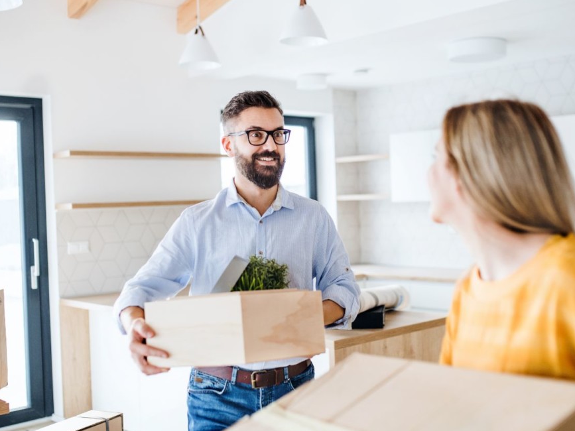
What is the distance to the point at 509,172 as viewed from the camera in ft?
3.19

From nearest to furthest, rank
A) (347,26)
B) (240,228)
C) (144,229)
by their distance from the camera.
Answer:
(240,228) < (347,26) < (144,229)

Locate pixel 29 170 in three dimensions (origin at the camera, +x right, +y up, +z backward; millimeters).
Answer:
(-1647, 286, -4318)

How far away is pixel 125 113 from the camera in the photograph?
457 centimetres

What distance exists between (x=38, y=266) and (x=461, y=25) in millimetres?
2958

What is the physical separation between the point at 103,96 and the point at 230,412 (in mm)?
3130

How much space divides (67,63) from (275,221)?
2.86m

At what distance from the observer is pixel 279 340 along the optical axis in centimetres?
131

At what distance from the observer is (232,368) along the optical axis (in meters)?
1.84

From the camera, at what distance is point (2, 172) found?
14.0 feet

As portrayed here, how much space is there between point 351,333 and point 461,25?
6.14 feet

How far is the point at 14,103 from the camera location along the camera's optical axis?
4.22 metres

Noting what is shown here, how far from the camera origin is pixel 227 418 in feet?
6.09

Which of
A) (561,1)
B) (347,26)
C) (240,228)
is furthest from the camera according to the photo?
(347,26)

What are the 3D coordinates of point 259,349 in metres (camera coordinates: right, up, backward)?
(-0.05, -0.25, -1.27)

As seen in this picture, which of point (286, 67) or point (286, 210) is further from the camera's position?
point (286, 67)

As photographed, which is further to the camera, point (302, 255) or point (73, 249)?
point (73, 249)

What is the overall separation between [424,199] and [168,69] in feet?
7.35

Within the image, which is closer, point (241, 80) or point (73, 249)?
point (73, 249)

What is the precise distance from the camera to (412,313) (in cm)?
330

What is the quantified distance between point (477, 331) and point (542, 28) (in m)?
3.45

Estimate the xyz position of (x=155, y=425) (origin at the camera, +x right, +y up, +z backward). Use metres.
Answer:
(-0.76, -1.20, -3.87)

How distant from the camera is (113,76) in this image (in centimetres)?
452
